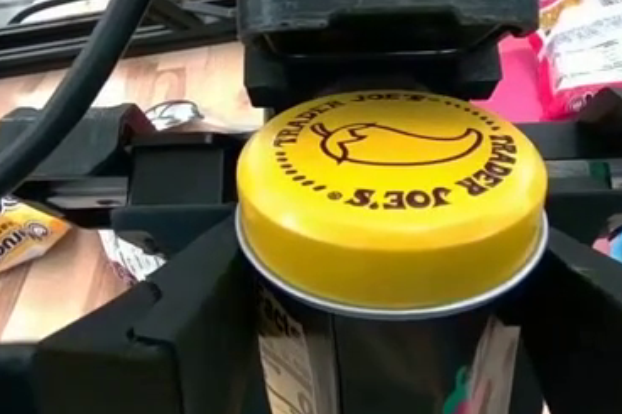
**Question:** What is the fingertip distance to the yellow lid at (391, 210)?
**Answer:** 3.8 centimeters away.

